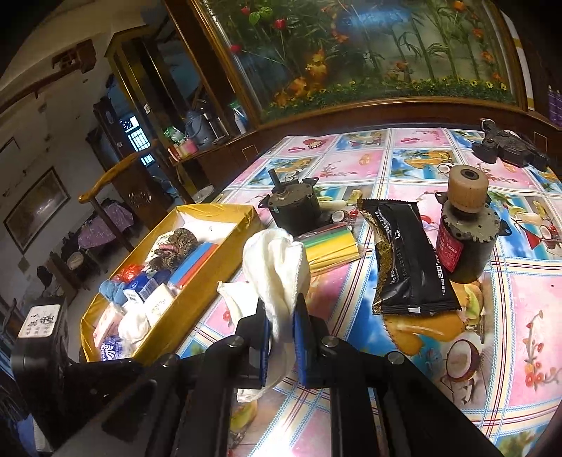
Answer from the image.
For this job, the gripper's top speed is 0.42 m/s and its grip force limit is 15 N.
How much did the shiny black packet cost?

I can't tell its price from the photo.

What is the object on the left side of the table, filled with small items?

It is an open yellow box holding an assortment of small items.

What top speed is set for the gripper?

0.42 m/s

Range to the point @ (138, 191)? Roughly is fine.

About 805 mm from the camera.

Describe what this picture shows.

A black gripper holds a piece of white material over a table with a colorful printed cover, where a box of small items, a shiny black packet and some dark mechanical parts are lying.

